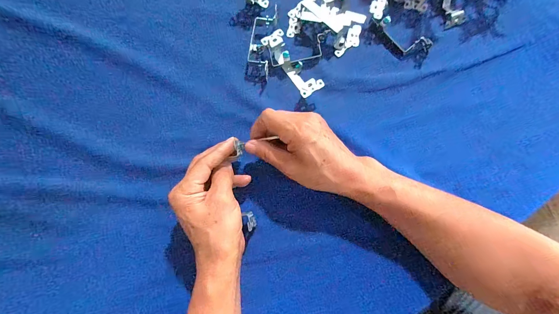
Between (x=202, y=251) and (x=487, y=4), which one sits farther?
(x=487, y=4)

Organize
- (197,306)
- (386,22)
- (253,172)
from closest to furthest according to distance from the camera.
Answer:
(197,306) < (253,172) < (386,22)

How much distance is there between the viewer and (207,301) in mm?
273

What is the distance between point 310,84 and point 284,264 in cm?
23.4

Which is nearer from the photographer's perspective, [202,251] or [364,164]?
[202,251]

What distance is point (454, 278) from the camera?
0.983ft

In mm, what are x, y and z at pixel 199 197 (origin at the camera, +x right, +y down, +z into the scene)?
(-83, 42, 287)

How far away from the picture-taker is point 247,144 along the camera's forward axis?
0.320 metres

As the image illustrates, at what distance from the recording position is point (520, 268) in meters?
0.255

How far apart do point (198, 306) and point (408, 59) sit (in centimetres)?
41.2

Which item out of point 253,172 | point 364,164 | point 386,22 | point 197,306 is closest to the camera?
point 197,306

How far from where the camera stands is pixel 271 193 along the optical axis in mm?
357

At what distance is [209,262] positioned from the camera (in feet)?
0.906

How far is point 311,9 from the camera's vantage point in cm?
39.4

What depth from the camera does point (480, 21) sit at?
1.349 ft

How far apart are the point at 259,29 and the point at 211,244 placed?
12.24 inches

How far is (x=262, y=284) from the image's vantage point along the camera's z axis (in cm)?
33.8

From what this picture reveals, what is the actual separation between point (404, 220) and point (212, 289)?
21.1cm

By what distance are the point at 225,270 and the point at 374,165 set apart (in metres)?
0.197

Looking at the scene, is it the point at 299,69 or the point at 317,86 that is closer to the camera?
the point at 317,86

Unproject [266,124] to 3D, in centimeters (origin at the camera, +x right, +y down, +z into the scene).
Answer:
(-1.4, -3.5, 30.1)

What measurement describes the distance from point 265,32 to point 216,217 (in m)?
0.285

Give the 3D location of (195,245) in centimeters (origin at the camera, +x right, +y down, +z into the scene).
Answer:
(-8.6, 9.0, 28.2)
